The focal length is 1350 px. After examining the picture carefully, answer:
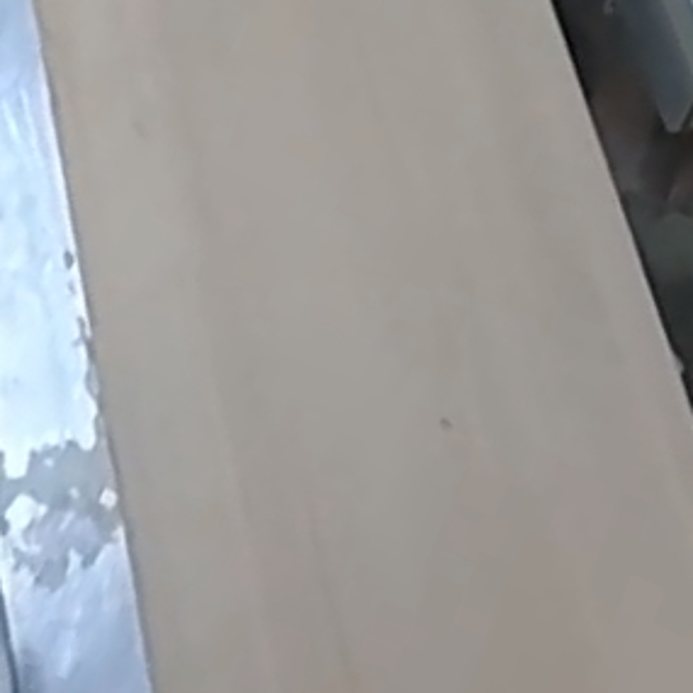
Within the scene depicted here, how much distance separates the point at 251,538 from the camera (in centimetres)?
58.0

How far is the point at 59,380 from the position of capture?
0.63 m

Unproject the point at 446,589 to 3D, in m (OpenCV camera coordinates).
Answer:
(0.042, 0.100, 0.580)

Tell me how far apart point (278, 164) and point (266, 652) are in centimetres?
20.7

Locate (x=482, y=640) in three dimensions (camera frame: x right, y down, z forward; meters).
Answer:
(0.057, 0.119, 0.574)

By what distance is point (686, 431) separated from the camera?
1.931ft

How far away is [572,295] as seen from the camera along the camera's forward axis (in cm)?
60.6

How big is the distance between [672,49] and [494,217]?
0.395ft

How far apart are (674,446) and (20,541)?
0.933 feet

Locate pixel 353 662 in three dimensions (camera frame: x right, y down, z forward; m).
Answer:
(0.004, 0.127, 0.576)

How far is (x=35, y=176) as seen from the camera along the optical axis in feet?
2.15

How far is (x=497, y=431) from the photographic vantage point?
59.1cm

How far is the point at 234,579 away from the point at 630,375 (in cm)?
18.8

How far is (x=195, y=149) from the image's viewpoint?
61.7 cm

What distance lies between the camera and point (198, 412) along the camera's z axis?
1.926 feet

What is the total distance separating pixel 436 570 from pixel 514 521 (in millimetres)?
38

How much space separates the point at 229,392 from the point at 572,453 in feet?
0.49

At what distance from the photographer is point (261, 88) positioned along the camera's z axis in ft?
2.04
